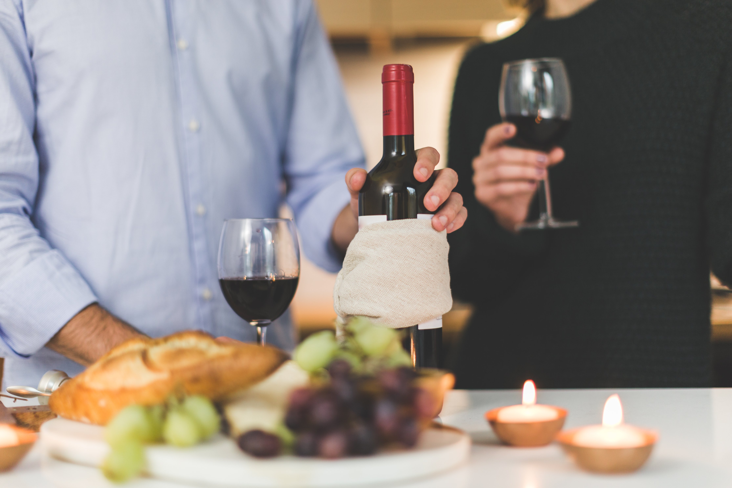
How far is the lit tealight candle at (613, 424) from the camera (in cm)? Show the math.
Edge pixels: (572, 439), (645, 439)
True size ~ 5.4 cm
Size in pixels = 645 - 572 = 73 px
Focal length ~ 600 px
Depth = focal length * true size / size in pixels = 600 * 5.4 / 73 = 44.4 cm
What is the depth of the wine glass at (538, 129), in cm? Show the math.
Edge pixels: (532, 58), (541, 229)
True size ~ 29.6 cm
Size in pixels = sqrt((541 - 532)**2 + (229 - 58)**2) = 171 px
Depth = focal length * true size / size in pixels = 600 * 29.6 / 171 = 103.9 cm
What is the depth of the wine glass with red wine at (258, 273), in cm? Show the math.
Edge pixels: (260, 218), (260, 344)
True size ~ 14.5 cm
Size in pixels = 344 - 218 = 126 px
Depth = focal length * true size / size in pixels = 600 * 14.5 / 126 = 69.0 cm
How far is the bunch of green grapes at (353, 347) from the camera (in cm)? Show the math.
Edge pixels: (293, 357), (409, 355)
True size ~ 9.3 cm
Size in pixels = sqrt((409 - 293)**2 + (357 - 355)**2) = 116 px
Depth = focal length * true size / size in pixels = 600 * 9.3 / 116 = 48.1 cm
